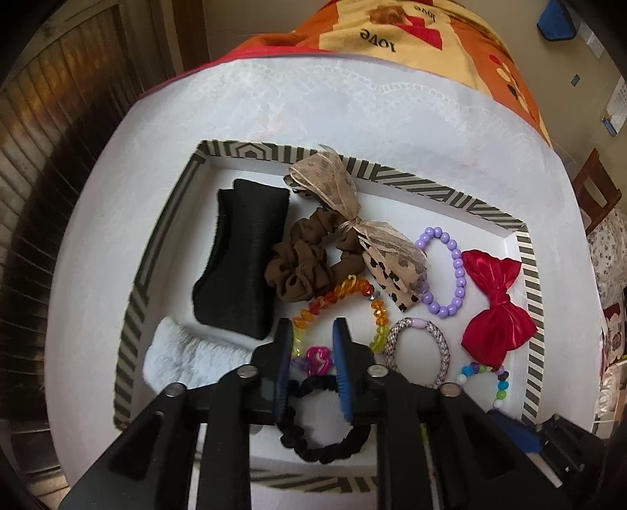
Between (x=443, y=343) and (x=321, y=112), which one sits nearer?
(x=443, y=343)

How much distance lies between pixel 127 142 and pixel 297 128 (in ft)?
0.671

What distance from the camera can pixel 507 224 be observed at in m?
0.193

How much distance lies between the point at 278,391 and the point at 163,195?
197 millimetres

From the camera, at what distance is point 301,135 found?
20.5cm

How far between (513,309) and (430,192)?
131mm

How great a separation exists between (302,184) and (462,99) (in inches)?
10.18

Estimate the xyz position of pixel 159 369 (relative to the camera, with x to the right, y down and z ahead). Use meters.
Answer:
(-0.086, 0.059, 0.104)

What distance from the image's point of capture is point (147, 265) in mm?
133

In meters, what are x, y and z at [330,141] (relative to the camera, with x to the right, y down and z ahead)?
(0.016, -0.114, 0.206)

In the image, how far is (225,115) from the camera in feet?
0.659

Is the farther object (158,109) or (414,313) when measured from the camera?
(158,109)

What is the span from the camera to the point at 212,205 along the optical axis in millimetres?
185

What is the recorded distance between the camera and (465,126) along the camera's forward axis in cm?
21.4

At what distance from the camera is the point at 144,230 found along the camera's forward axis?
17.1 cm

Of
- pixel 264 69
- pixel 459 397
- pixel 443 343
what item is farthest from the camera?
pixel 264 69

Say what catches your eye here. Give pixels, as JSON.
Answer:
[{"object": "amber-beaded bracelet", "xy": [345, 292]}]

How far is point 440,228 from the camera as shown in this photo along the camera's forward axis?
194mm
